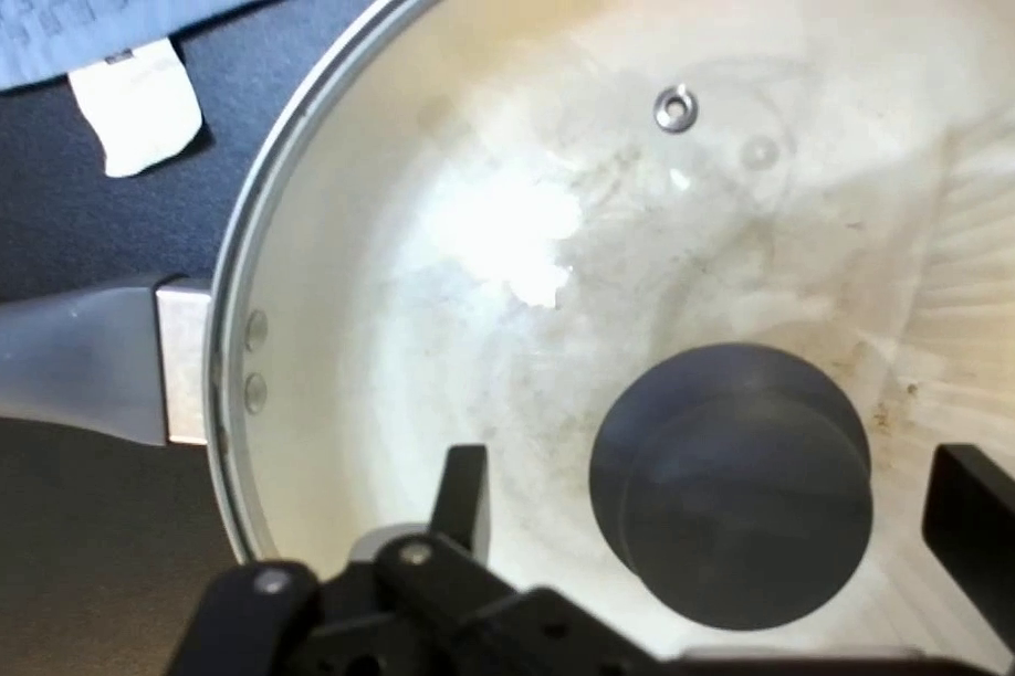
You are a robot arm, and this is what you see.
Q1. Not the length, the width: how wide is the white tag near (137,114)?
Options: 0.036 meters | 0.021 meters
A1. 0.036 meters

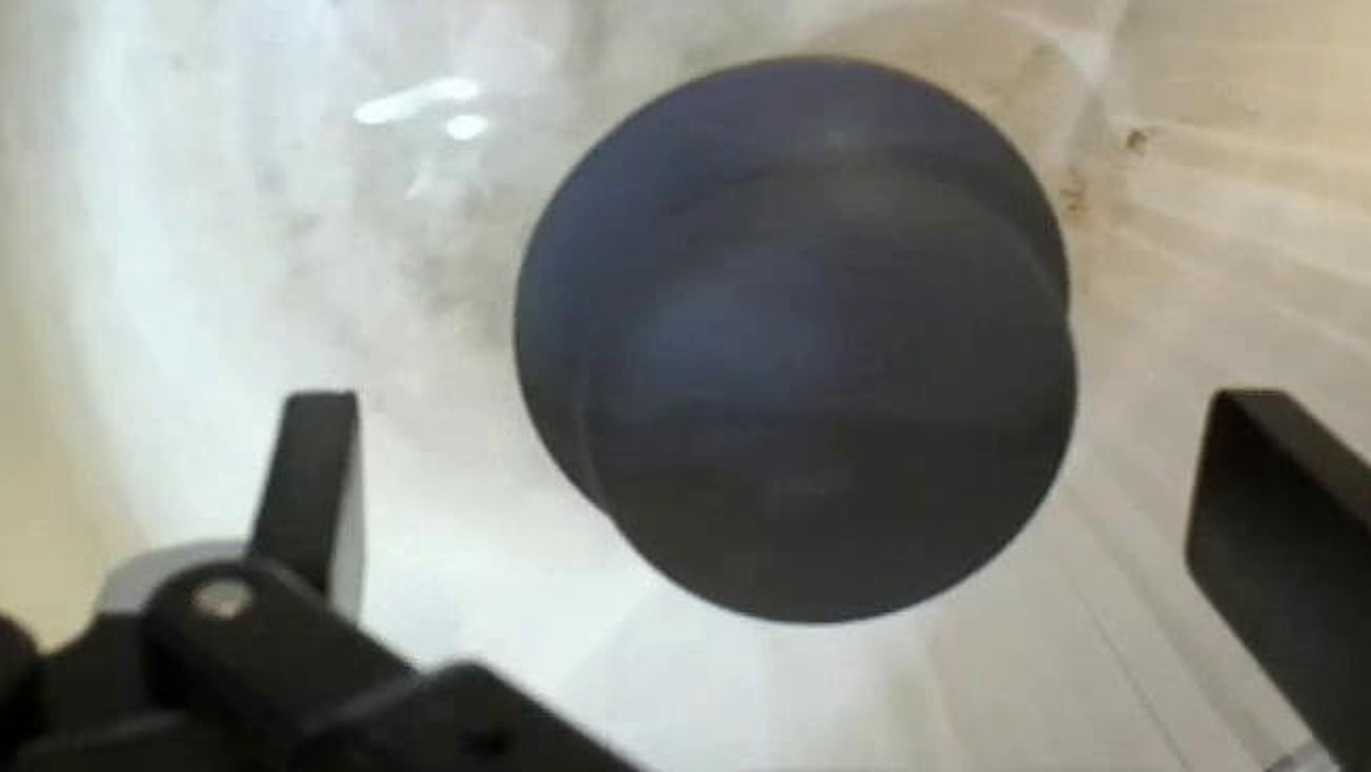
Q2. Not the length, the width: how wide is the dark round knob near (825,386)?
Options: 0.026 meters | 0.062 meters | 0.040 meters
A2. 0.062 meters

